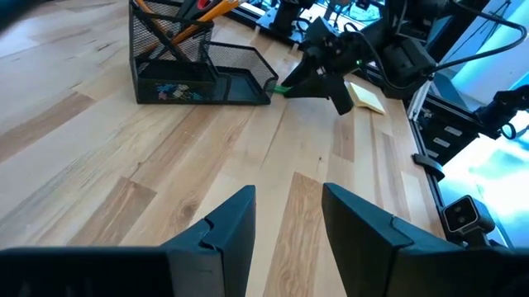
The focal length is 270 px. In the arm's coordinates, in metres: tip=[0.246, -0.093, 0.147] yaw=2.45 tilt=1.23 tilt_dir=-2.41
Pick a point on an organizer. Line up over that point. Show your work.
Organizer: pixel (202, 71)
Going straight down, the gripper lands: below the image
Gap right in the image ≈ -0.066 m
Gap up in the image ≈ 0.328 m
Image right, in the arm's axes = (cos(yaw), sin(yaw)) = (cos(2.45), sin(2.45)) = (-0.770, 0.638)
Image up, in the arm's axes = (-sin(yaw), cos(yaw)) = (-0.638, -0.770)
Move = gap right · image right + gap up · image up = -0.066 · (-0.770, 0.638) + 0.328 · (-0.638, -0.770) = (-0.158, -0.295) m
Target = tip + move = (0.246, -0.093) + (-0.158, -0.295) = (0.088, -0.388) m
Distance to move = √((-0.158)² + (-0.295)²) = 0.335 m
Lined up before moving (within 0.02 m)? 0.335 ≥ 0.02, so no
